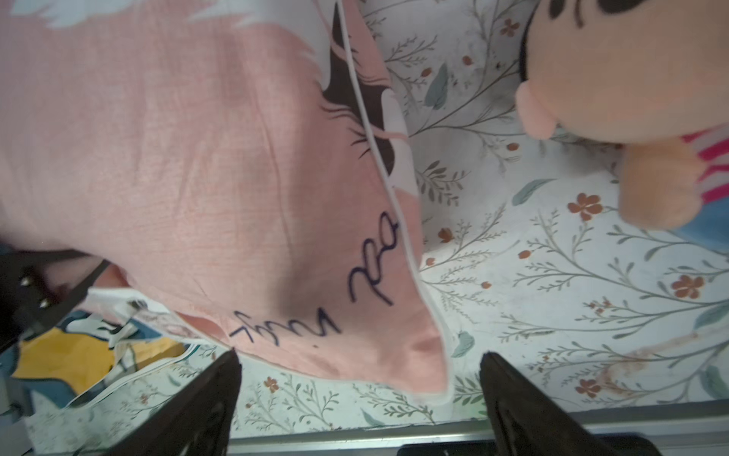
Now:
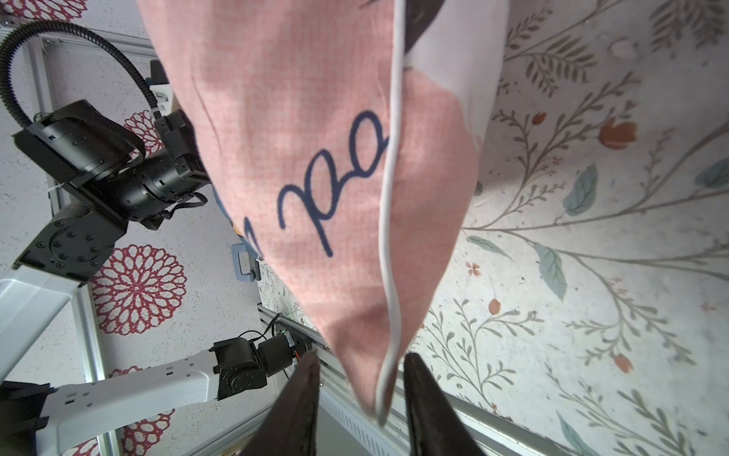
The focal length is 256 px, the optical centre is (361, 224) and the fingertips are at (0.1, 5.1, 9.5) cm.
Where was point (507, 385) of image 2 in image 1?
[336, 405]
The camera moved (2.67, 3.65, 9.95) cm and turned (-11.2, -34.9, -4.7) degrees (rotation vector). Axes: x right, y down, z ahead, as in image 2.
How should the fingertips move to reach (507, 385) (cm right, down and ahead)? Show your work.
Match in image 1: (336, 405)
Lens distortion: small, but non-square pixels can throw off triangulation
Estimated depth ~ 17.3 cm
Right of the camera ~ 9.9 cm
Down from the camera ~ 10.2 cm
Offset = (right, down, depth) - fingertips = (9.9, 10.2, 17.3) - (0.1, 5.1, 9.5) = (9.8, 5.1, 7.8) cm
Between the fingers? no
